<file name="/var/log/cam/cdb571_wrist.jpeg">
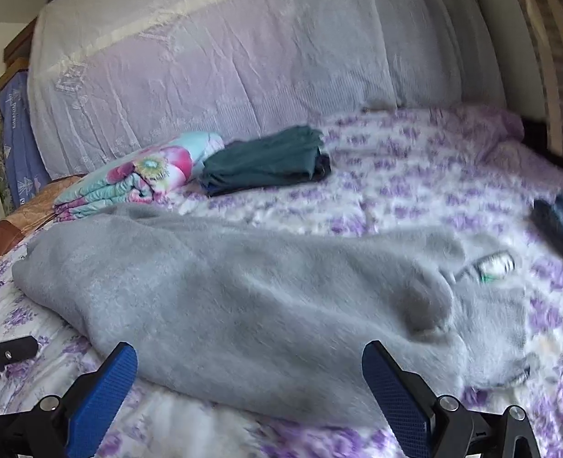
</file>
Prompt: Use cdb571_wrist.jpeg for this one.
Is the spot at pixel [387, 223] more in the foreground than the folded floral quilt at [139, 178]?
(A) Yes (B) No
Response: (A) Yes

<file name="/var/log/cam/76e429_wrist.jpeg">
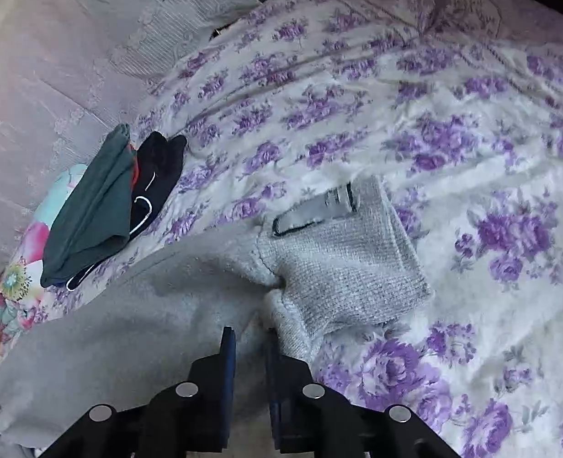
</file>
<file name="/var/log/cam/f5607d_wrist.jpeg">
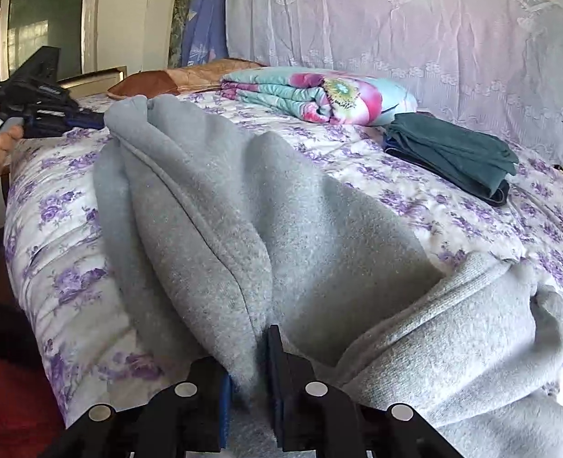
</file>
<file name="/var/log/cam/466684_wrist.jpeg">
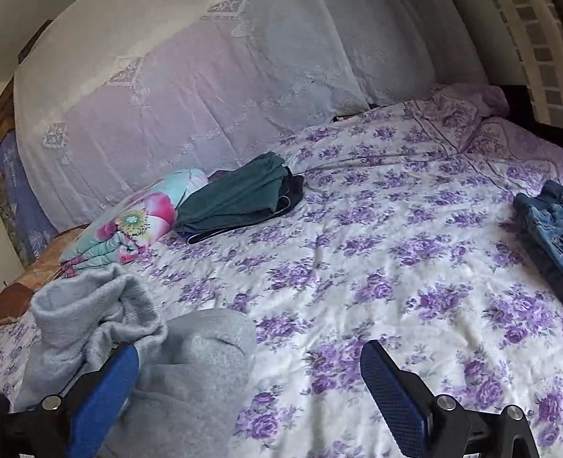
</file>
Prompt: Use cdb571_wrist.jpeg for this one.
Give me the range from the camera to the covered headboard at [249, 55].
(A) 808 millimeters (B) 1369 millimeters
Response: (A) 808 millimeters

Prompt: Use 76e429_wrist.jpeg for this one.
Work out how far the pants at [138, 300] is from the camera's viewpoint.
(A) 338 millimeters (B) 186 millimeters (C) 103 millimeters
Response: (B) 186 millimeters

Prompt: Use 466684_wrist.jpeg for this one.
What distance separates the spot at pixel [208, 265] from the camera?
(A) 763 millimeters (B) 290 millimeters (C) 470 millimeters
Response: (C) 470 millimeters

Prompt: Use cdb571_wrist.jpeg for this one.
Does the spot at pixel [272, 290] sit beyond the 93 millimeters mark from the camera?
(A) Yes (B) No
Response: (A) Yes

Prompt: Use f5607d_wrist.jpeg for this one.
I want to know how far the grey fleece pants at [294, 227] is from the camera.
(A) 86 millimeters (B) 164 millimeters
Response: (B) 164 millimeters

